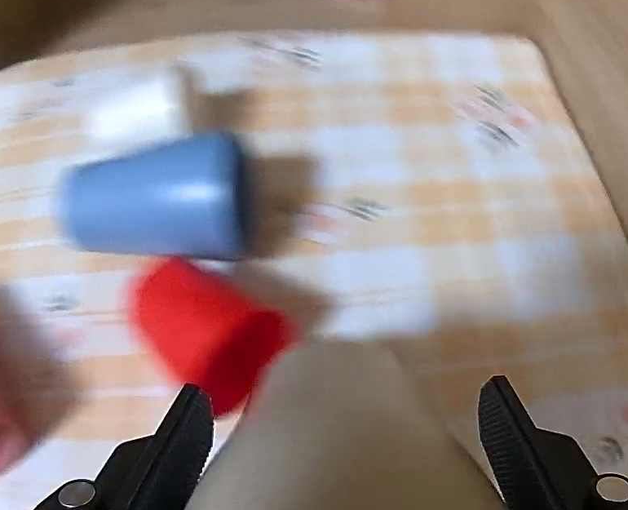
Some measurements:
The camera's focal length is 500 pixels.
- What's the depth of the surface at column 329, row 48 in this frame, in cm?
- Approximately 40.1 cm.
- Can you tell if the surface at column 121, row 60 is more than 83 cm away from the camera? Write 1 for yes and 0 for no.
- 0
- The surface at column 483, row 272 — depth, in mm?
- 292 mm, roughly.
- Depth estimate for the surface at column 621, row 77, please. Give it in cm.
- Roughly 28.6 cm from the viewpoint.
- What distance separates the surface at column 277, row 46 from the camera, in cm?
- Roughly 40.5 cm.
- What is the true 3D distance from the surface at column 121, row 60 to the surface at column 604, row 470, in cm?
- ~47.7 cm
